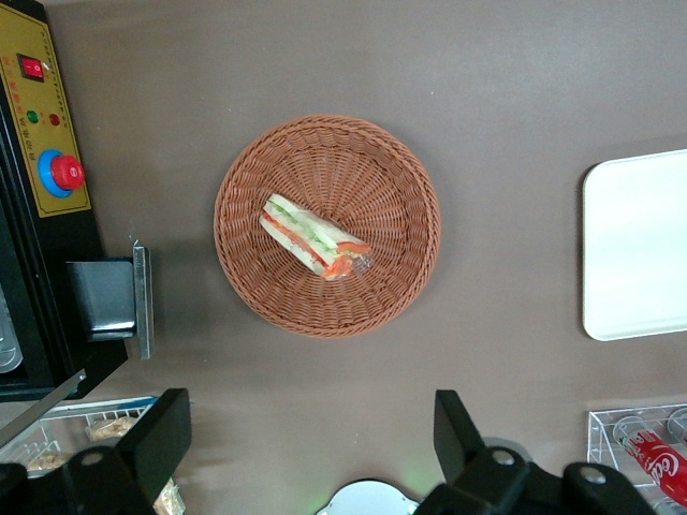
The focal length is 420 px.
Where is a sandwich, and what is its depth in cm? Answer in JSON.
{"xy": [315, 238], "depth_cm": 48.8}
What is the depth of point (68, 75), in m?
0.544
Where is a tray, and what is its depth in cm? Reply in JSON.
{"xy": [638, 247], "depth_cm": 58.7}
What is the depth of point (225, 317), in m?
0.634
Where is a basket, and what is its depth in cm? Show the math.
Position in the image: (396, 181)
Opposite edges: (214, 226), (440, 226)
Size in pixels = 440 - 214 = 226 px
Physical size ≈ 29.1 cm
Depth = focal length * physical size / size in pixels = 420 * 29.1 / 226 = 54.1 cm
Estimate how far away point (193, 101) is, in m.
0.550
